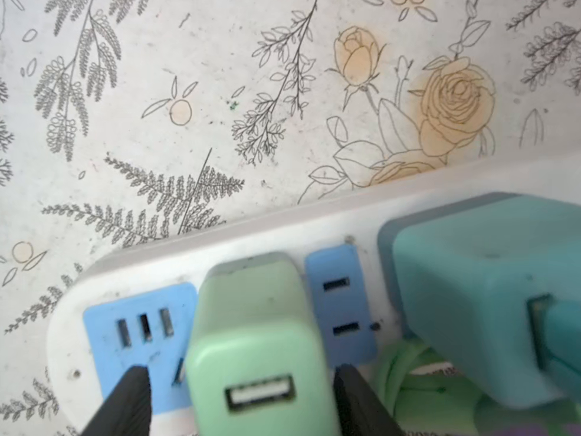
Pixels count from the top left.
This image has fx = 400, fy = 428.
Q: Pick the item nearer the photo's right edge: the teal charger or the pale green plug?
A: the teal charger
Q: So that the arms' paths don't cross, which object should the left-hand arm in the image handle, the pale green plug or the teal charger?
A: the pale green plug
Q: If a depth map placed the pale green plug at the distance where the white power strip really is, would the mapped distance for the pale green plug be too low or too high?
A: too high
